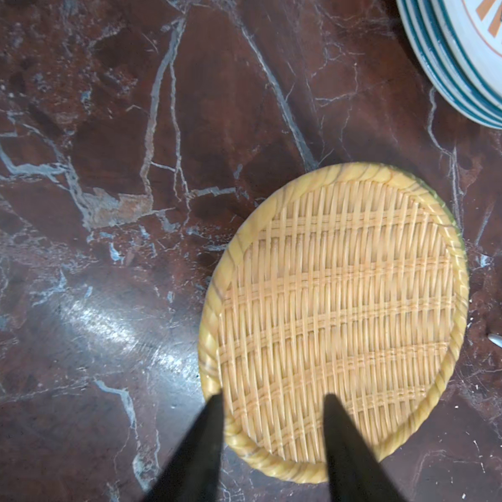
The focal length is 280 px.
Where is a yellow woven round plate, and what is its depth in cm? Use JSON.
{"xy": [334, 311], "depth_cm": 17.9}
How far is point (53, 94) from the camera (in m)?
0.14
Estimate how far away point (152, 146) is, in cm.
15.2
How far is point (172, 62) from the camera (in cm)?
14.8
